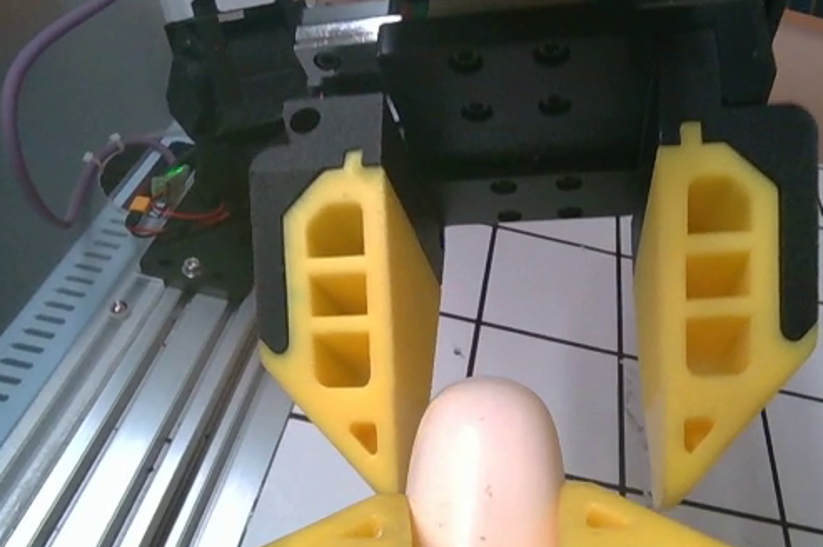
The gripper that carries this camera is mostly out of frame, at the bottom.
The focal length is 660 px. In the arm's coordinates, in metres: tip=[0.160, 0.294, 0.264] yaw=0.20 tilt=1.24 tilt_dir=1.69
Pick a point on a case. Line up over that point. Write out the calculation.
Case: at (483, 497)
Going straight down, the gripper lands at: (479, 528)
Gap right in the image ≈ -0.002 m
Gap up in the image ≈ -0.002 m
Image right, in the arm's axes = (cos(yaw), sin(yaw)) = (cos(0.20), sin(0.20)) = (0.980, 0.199)
Image up, in the arm's axes = (-sin(yaw), cos(yaw)) = (-0.199, 0.980)
Move = gap right × image right + gap up × image up = -0.002 × (0.980, 0.199) + (-0.002) × (-0.199, 0.980) = (-0.002, -0.002) m
Goal = tip + move = (0.160, 0.294) + (-0.002, -0.002) = (0.158, 0.292) m
Distance to move = √((-0.002)² + (-0.002)²) = 0.003 m
Lined up before the move (within 0.02 m)? 0.003 < 0.02, so yes
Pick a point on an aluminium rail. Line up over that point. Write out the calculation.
Aluminium rail: at (84, 381)
Going straight down, the gripper lands at: (479, 528)
Gap right in the image ≈ -0.166 m
Gap up in the image ≈ 0.179 m
Image right, in the arm's axes = (cos(yaw), sin(yaw)) = (cos(0.20), sin(0.20)) = (0.980, 0.199)
Image up, in the arm's axes = (-sin(yaw), cos(yaw)) = (-0.199, 0.980)
Move = gap right × image right + gap up × image up = -0.166 × (0.980, 0.199) + 0.179 × (-0.199, 0.980) = (-0.198, 0.142) m
Goal = tip + move = (0.160, 0.294) + (-0.198, 0.142) = (-0.038, 0.436) m
Distance to move = √((-0.198)² + 0.142²) = 0.244 m
Lined up before the move (within 0.02 m)? 0.244 ≥ 0.02, so no
